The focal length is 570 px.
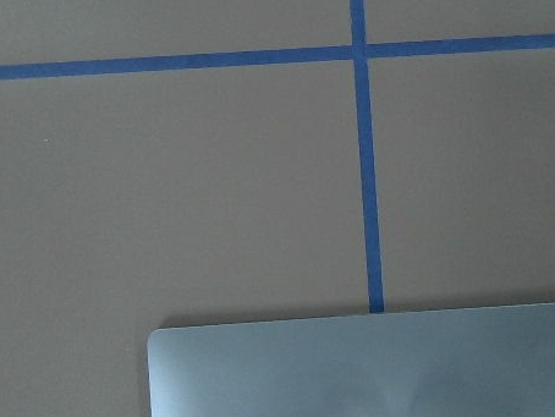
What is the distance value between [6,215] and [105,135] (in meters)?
0.088

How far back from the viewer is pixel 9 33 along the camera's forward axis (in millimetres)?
404

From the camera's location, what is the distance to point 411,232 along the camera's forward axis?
389 millimetres

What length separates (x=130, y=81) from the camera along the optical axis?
400 mm

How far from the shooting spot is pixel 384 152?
1.285 feet

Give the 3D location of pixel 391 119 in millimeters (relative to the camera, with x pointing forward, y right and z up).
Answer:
(392, 79, 62)

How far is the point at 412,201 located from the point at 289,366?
14.0 centimetres

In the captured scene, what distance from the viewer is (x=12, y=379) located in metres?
0.396

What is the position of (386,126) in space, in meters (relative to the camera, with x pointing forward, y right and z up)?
(0.392, 0.076, 0.057)

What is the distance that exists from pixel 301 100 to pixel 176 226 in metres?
0.123

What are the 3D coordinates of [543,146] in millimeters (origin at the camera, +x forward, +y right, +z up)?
(387, 184, 43)

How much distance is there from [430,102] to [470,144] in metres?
0.040

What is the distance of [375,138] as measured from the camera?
39.2 cm

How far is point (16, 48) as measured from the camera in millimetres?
404

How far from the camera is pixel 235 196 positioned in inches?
15.55

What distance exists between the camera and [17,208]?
40.0 centimetres

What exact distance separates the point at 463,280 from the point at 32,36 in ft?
1.130

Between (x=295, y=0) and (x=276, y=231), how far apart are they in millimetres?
162
